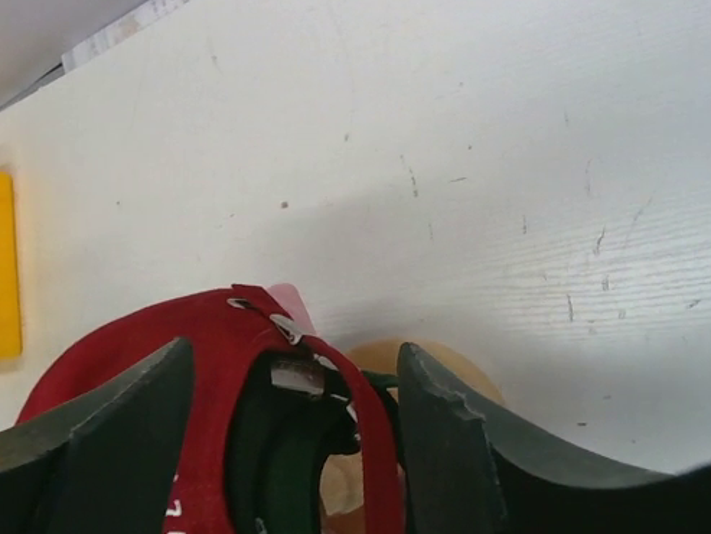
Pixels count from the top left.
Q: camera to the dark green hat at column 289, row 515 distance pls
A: 17.4 cm.
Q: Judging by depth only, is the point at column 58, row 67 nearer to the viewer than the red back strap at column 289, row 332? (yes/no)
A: No.
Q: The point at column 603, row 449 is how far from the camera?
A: 33.5 cm.
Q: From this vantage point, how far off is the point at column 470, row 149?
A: 38.9 cm.
